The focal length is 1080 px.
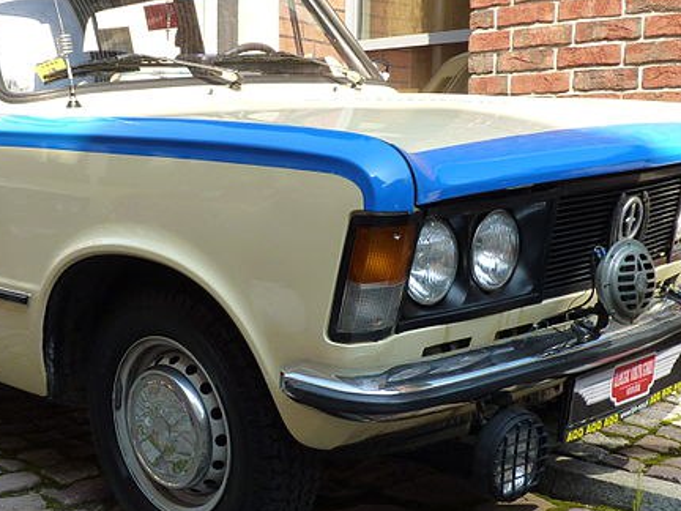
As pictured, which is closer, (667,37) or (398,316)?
(398,316)

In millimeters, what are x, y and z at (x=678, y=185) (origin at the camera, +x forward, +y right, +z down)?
(3154, 956, -199)

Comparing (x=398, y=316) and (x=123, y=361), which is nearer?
(x=398, y=316)

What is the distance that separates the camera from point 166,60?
3508 mm

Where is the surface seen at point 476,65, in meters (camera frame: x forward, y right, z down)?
(5.76, 0.71, -1.00)

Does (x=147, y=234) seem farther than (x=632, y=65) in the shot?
No

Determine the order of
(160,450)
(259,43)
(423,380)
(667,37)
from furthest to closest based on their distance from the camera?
(667,37) → (259,43) → (160,450) → (423,380)

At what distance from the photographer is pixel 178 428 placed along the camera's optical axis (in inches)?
113

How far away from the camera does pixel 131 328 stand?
2.91m

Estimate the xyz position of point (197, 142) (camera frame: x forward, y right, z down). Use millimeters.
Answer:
(2604, -347, -274)

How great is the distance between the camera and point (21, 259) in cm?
314

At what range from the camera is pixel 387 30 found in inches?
273

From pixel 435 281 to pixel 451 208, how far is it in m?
0.17

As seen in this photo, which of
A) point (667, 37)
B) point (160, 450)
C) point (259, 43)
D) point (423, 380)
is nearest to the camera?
point (423, 380)

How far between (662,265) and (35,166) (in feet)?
6.01

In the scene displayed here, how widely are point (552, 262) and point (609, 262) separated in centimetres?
14

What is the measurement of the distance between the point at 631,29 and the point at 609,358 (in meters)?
2.78

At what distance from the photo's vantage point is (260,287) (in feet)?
8.17

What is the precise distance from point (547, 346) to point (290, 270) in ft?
2.24

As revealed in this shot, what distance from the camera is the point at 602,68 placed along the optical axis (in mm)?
5248

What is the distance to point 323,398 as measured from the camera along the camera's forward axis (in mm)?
2353

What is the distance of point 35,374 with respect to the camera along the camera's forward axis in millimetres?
3239

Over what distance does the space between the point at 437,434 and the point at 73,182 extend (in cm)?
120
